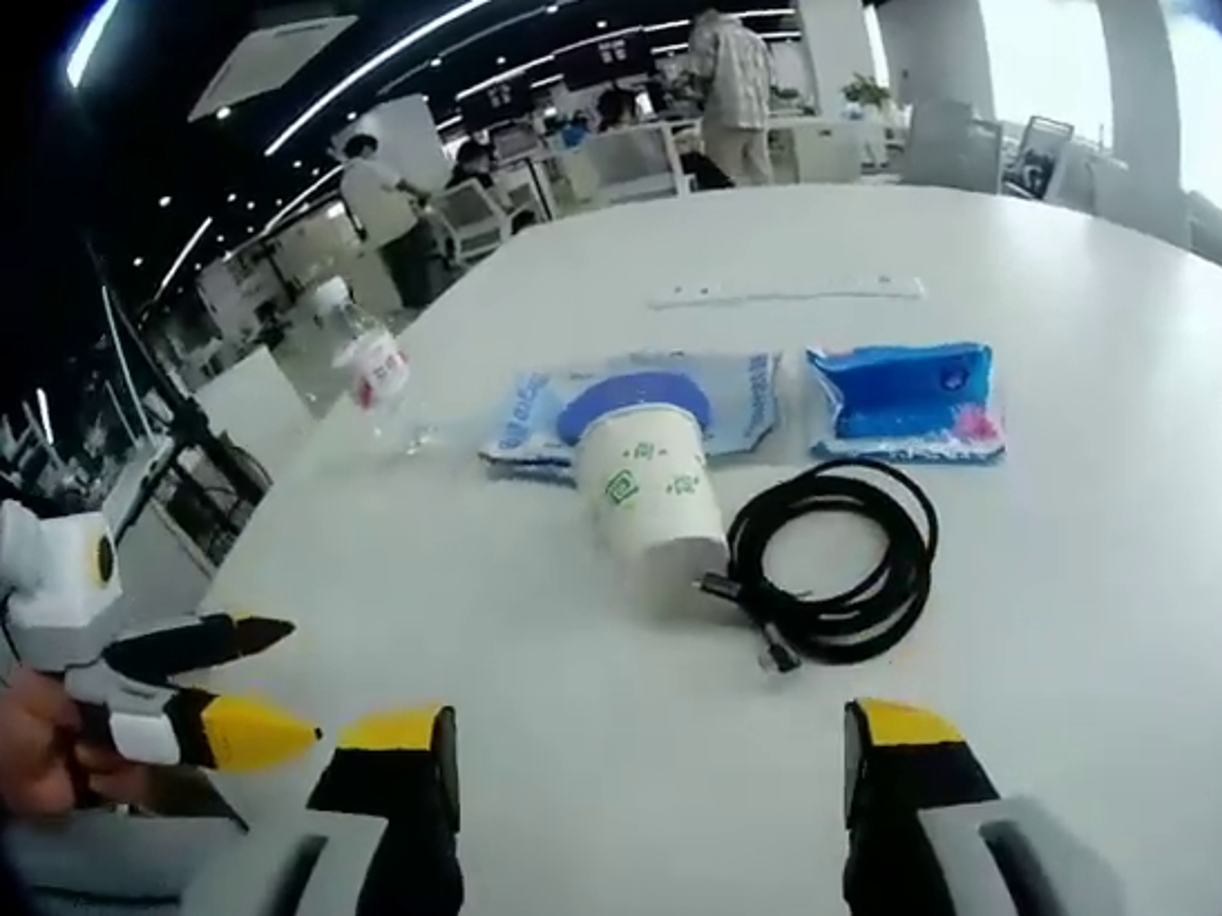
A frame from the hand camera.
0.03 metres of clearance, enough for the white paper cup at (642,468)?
no

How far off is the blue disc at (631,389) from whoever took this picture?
33.3 centimetres

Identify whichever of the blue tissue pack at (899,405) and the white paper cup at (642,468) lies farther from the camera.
the blue tissue pack

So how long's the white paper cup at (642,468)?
10.2 centimetres

